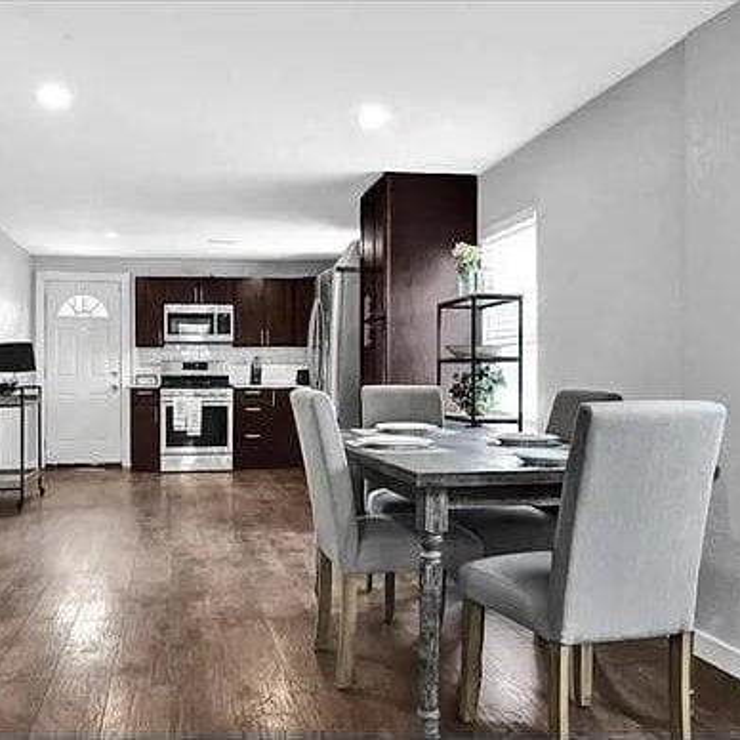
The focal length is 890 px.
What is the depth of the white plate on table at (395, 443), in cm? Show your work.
Edges: (348, 442), (432, 442)
Real span ≈ 28.8 cm
Apparent span = 432 − 348 = 84 px
Depth = focal length × real span ÷ apparent span = 890 × 28.8 ÷ 84 = 305.1 cm
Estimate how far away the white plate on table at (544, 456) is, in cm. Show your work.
Edges: (513, 455), (568, 453)
Real span ≈ 16.8 cm
Apparent span = √((568 − 513)² + (455 − 453)²) = 55 px
Depth = focal length × real span ÷ apparent span = 890 × 16.8 ÷ 55 = 271.9 cm
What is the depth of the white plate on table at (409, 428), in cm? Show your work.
Edges: (374, 427), (436, 429)
Real span ≈ 26.0 cm
Apparent span = √((436 − 374)² + (429 − 427)²) = 62 px
Depth = focal length × real span ÷ apparent span = 890 × 26.0 ÷ 62 = 373.2 cm
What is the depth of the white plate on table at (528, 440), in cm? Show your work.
Edges: (495, 439), (560, 439)
Real span ≈ 23.5 cm
Apparent span = 560 − 495 = 65 px
Depth = focal length × real span ÷ apparent span = 890 × 23.5 ÷ 65 = 321.8 cm
